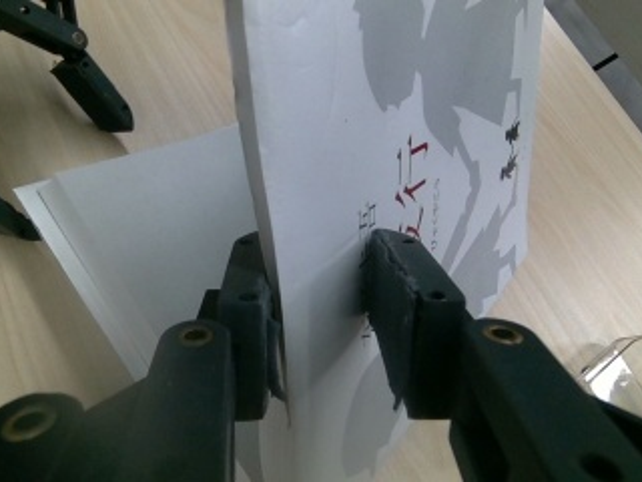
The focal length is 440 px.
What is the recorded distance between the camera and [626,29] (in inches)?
45.61

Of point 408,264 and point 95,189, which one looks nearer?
point 408,264

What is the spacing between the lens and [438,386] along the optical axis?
0.259 ft

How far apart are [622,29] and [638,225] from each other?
1.087 metres

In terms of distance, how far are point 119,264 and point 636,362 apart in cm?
33.6

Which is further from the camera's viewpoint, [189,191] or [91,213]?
[189,191]

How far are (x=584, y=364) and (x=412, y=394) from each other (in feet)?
0.880

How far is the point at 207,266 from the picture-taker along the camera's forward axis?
0.224 meters

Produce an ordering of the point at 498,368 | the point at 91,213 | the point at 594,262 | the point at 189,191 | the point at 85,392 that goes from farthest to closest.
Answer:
the point at 594,262
the point at 189,191
the point at 91,213
the point at 85,392
the point at 498,368

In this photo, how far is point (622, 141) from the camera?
0.396 metres

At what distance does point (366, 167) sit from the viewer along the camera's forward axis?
0.100m

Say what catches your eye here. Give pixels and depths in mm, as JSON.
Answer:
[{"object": "pages", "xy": [153, 219], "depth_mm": 222}]

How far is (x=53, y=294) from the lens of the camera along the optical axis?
0.190 m

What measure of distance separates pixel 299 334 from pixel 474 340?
0.116ft

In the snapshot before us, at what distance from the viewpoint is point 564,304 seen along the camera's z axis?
306 millimetres

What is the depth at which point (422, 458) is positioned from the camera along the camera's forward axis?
0.229 m

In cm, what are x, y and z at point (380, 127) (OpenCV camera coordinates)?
(1.4, -2.6, 10.2)

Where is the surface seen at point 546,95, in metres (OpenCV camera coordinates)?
(0.191, -0.124, 0.384)
